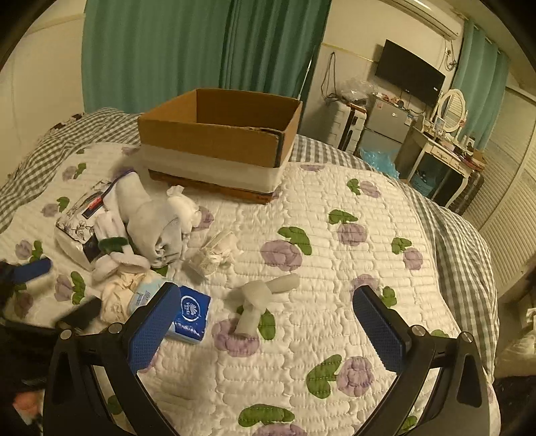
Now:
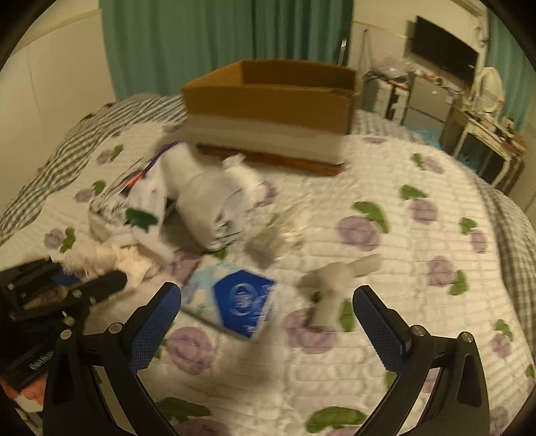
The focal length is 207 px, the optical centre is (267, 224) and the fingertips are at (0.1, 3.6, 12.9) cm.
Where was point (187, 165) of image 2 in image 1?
[137, 193]
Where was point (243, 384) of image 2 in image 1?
[182, 382]
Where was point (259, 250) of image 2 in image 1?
[193, 269]
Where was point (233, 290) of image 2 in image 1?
[182, 300]
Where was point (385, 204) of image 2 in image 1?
[311, 228]
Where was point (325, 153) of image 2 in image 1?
[256, 183]
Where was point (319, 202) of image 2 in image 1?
[248, 228]
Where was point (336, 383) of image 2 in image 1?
[260, 383]
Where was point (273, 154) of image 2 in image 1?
[212, 183]
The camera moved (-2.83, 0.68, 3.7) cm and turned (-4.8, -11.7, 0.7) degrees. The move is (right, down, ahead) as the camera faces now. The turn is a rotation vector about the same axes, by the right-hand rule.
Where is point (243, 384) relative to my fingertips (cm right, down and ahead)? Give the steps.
Same point in image 1: (182, 382)
Lens distortion: too large to triangulate
Depth ≈ 13.1 cm
Right of the camera ≈ -2.0 cm
Down from the camera ≈ 13.1 cm
Offset = (right, down, depth) - fingertips = (-2.0, 13.1, 13.1) - (0.1, 3.6, 12.9) = (-2.1, 9.5, 0.2) cm
Between the fingers? no
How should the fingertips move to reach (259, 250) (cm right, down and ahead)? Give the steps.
Same point in image 1: (193, 269)
Lens distortion: too large to triangulate
Depth ≈ 19.9 cm
Right of the camera = (x - centre x) · depth / focal length = (259 - 267) · 19.9 / 207 = -0.8 cm
Down from the camera = (y - centre y) · depth / focal length = (250 - 224) · 19.9 / 207 = 2.5 cm
Offset = (right, down, depth) - fingertips = (-0.8, 2.5, 19.9) - (0.1, 3.6, 12.9) = (-0.9, -1.1, 7.0) cm
Between the fingers? no
